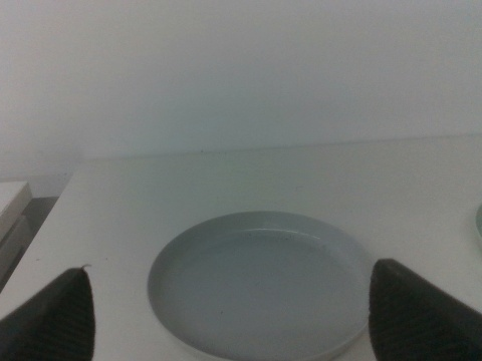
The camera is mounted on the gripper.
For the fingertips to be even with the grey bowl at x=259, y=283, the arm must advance 21.8 centimeters.
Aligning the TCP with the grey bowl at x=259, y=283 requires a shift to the right.
